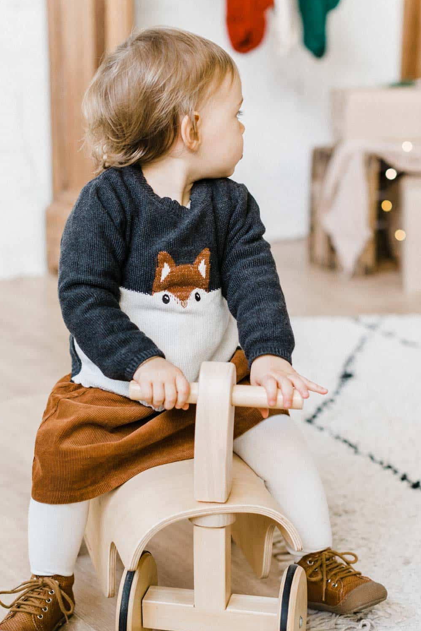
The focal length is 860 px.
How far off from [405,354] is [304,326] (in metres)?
0.26

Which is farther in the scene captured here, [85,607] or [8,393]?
[8,393]

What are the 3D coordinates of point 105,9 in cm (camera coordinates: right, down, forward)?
(-26, -78, 216)

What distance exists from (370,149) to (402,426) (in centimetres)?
112

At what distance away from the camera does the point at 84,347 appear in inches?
33.3

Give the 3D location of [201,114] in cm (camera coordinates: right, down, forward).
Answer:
(-1, -21, 88)

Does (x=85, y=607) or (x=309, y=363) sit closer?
(x=85, y=607)

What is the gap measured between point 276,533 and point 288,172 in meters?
1.94

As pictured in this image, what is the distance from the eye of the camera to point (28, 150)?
2.33 metres

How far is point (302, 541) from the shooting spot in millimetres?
903

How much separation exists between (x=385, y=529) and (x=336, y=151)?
1.52 meters

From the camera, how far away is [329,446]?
51.0 inches

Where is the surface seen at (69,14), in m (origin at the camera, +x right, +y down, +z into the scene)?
(-0.36, -0.77, 2.19)

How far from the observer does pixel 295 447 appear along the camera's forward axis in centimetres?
91

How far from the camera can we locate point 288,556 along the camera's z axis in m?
1.02

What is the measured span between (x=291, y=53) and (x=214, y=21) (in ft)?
1.01

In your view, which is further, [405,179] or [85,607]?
[405,179]

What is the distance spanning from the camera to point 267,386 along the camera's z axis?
0.80 metres

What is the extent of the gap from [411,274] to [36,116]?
1.09 meters

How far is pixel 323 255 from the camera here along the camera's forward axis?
98.2 inches

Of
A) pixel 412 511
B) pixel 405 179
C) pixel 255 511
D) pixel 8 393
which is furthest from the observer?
pixel 405 179

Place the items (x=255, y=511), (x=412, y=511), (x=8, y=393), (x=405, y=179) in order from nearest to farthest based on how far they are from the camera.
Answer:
(x=255, y=511)
(x=412, y=511)
(x=8, y=393)
(x=405, y=179)

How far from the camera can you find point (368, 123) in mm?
2422
